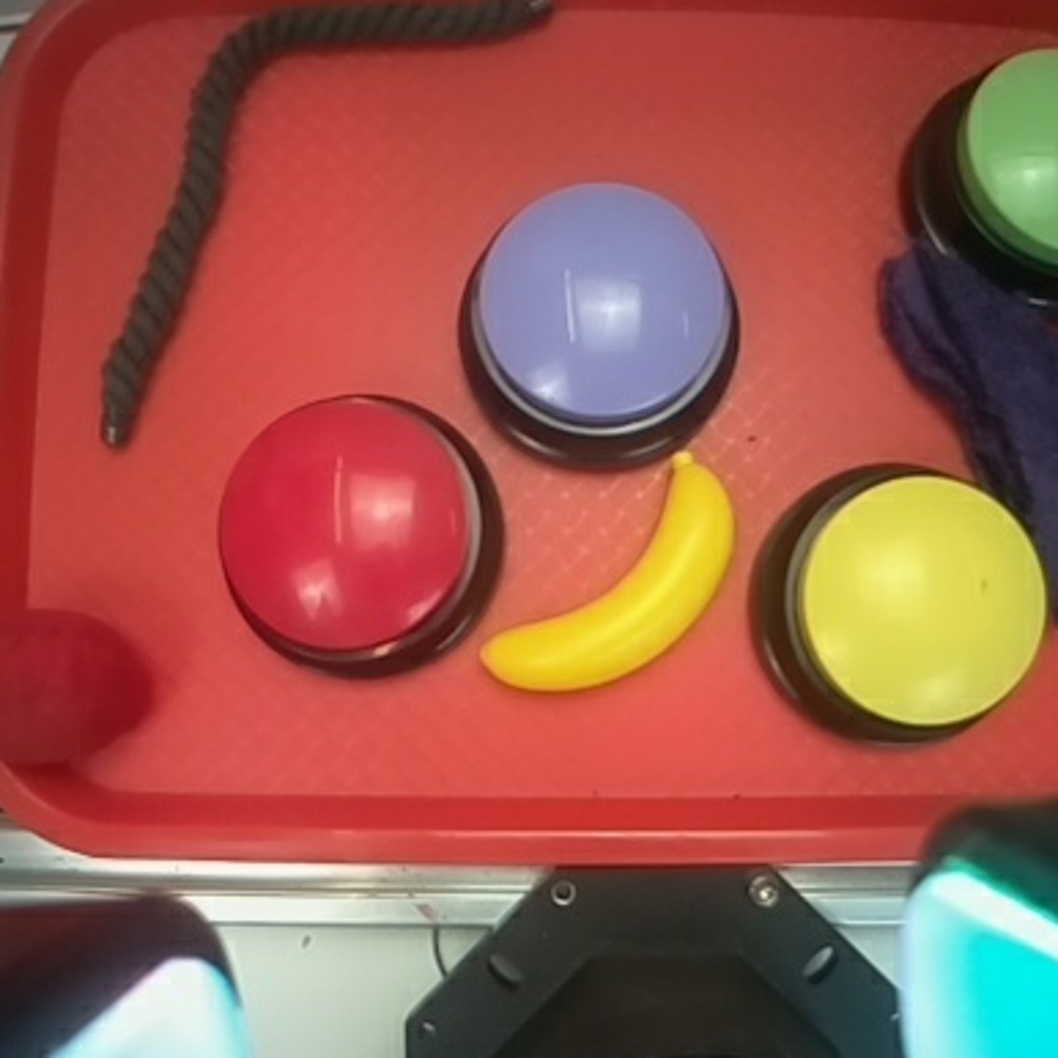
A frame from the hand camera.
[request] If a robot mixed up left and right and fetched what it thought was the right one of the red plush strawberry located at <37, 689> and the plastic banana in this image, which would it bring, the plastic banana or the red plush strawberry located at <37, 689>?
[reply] The red plush strawberry.
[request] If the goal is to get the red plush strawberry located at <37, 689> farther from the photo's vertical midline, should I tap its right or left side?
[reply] Right.
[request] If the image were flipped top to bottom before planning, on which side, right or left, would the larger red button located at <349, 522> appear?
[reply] Left.
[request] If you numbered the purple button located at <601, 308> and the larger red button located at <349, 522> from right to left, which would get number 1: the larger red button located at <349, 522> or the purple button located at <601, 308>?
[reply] The purple button.
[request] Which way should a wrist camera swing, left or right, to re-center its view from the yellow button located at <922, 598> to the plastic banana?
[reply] Left.
